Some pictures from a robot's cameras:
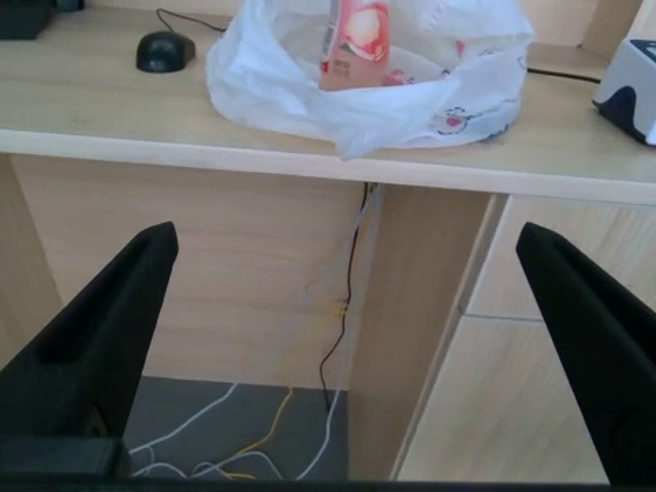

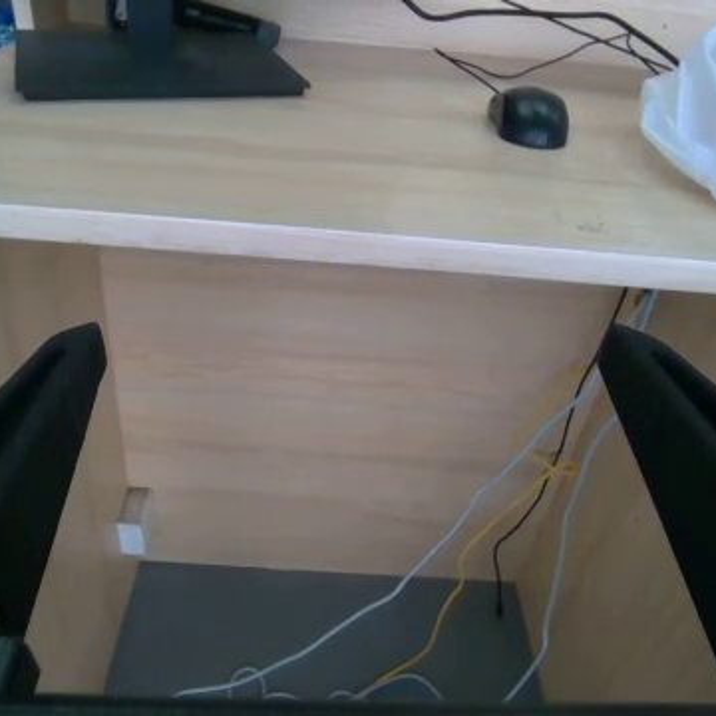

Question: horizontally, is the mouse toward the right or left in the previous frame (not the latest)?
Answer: Left.

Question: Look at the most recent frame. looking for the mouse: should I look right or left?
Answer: Right.

